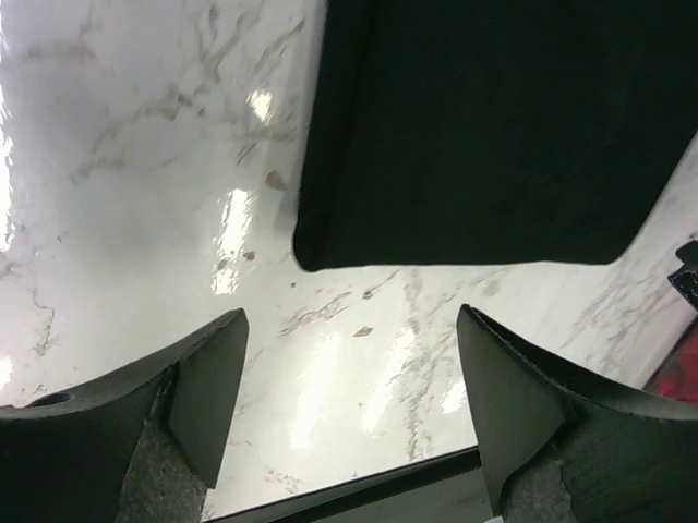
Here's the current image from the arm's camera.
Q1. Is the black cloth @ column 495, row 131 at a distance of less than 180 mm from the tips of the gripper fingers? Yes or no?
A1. Yes.

